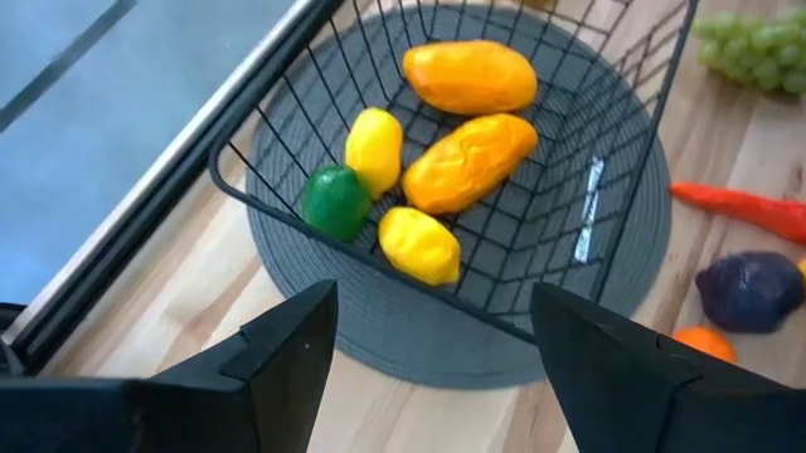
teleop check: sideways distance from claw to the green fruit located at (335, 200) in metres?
left 0.06

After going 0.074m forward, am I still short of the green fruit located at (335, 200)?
yes

